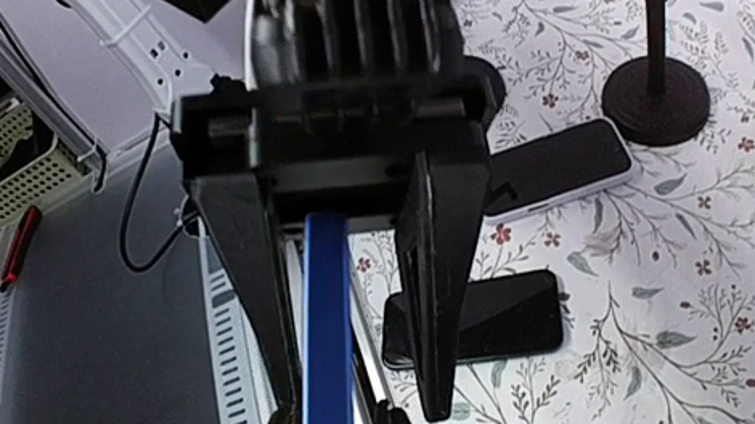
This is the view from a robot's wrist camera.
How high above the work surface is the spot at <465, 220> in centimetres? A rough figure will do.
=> 29
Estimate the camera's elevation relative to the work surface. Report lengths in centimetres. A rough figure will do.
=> 41
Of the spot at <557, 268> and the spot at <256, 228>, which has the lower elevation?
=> spot at <557, 268>
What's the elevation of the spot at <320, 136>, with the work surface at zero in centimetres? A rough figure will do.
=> 31
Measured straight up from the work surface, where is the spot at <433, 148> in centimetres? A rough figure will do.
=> 30
